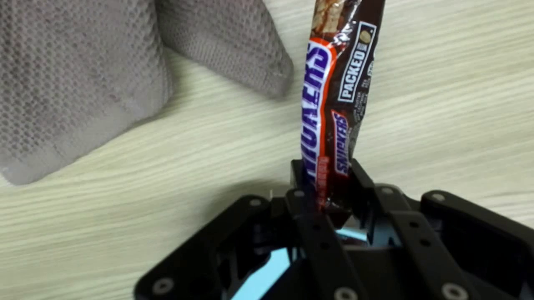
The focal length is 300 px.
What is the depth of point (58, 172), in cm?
23.8
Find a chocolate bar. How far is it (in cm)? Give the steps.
Pixel: (338, 83)
Edges: (301, 95), (366, 106)
Apparent size = sqrt((366 - 301)^2 + (106 - 95)^2) = 66 px
True size: about 3.0 cm
Distance from the camera = focal length * true size / apparent size = 300 * 3.0 / 66 = 13.6 cm
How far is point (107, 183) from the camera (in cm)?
23.9
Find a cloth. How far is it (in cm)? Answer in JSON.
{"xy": [83, 91], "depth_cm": 22.3}
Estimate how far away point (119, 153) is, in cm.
23.4
